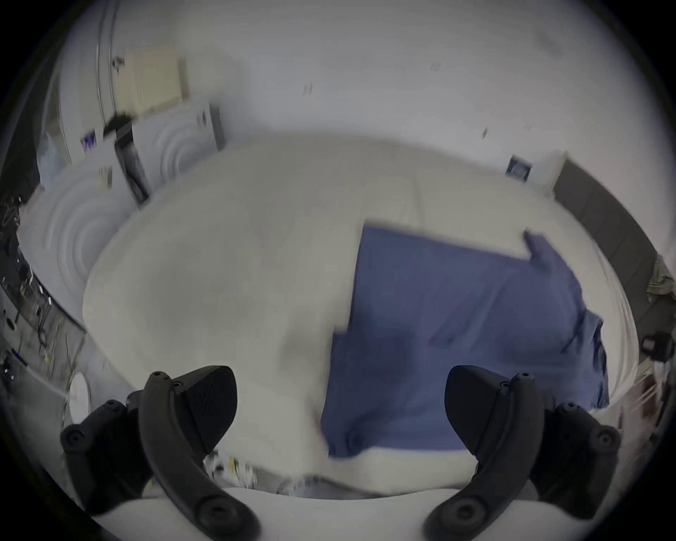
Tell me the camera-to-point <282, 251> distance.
34.6 centimeters.
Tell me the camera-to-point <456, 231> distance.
40.1 centimeters.
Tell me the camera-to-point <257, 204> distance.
44.1 centimeters.
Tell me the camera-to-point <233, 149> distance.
79.8 centimeters.
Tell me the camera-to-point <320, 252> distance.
34.5 centimeters.
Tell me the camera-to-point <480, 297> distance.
29.2 centimeters.
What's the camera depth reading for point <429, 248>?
35.7 centimeters.
